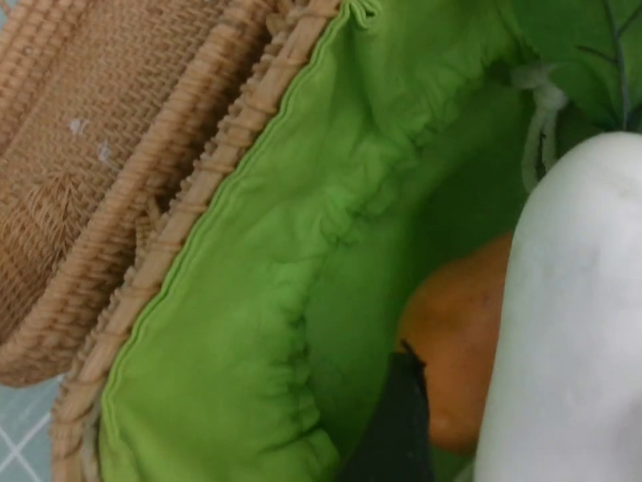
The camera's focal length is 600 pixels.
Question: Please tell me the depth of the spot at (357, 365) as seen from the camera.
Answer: Close to 9.7 inches.

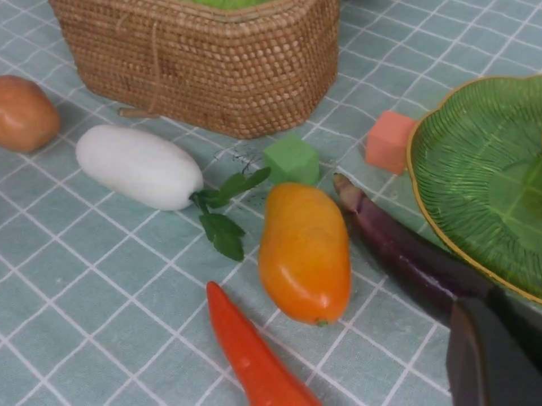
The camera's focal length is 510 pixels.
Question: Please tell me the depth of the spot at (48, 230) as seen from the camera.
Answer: Close to 17.4 inches.

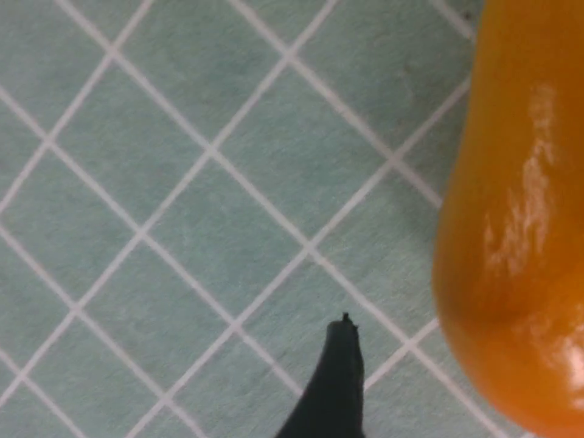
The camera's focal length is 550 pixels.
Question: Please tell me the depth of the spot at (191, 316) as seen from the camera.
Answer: Close to 7.9 inches.

